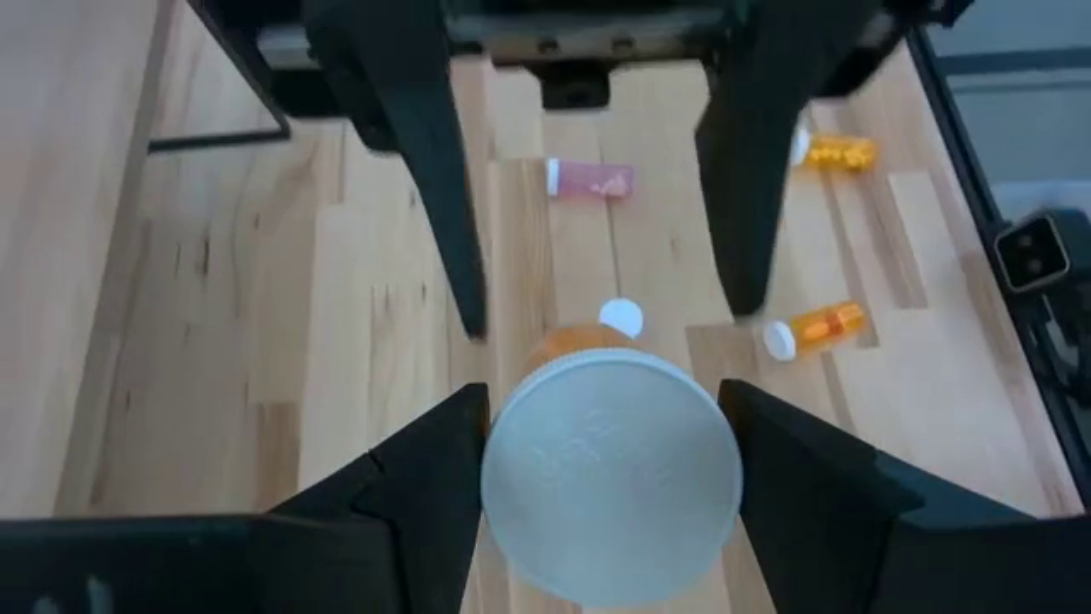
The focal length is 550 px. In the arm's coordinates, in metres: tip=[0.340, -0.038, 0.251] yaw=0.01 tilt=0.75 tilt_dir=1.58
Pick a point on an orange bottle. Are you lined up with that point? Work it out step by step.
Orange bottle: pixel (815, 330)
Spot straight below the gripper: (602, 408)
Error right in the picture ~ 0.169 m
Error up in the picture ~ 0.109 m
Picture right, in the arm's axes = (cos(yaw), sin(yaw)) = (cos(0.01), sin(0.01)) = (1.000, 0.010)
Picture up, in the arm's axes = (-sin(yaw), cos(yaw)) = (-0.010, 1.000)
Move = error right * picture right + error up * picture up = 0.169 * (1.000, 0.010) + 0.109 * (-0.010, 1.000) = (0.168, 0.111) m
Goal = tip + move = (0.340, -0.038) + (0.168, 0.111) = (0.508, 0.073) m
Length of the move = sqrt(0.168**2 + 0.111**2) = 0.201 m
Lined up (within 0.02 m)? 0.201 >= 0.02, so no
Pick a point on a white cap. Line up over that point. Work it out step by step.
White cap: pixel (778, 338)
Spot straight below the gripper: (602, 408)
Error right in the picture ~ 0.143 m
Error up in the picture ~ 0.105 m
Picture right, in the arm's axes = (cos(yaw), sin(yaw)) = (cos(0.01), sin(0.01)) = (1.000, 0.010)
Picture up, in the arm's axes = (-sin(yaw), cos(yaw)) = (-0.010, 1.000)
Move = error right * picture right + error up * picture up = 0.143 * (1.000, 0.010) + 0.105 * (-0.010, 1.000) = (0.142, 0.106) m
Goal = tip + move = (0.340, -0.038) + (0.142, 0.106) = (0.482, 0.068) m
Length of the move = sqrt(0.142**2 + 0.106**2) = 0.177 m
Lined up before moving (within 0.02 m)? 0.177 >= 0.02, so no
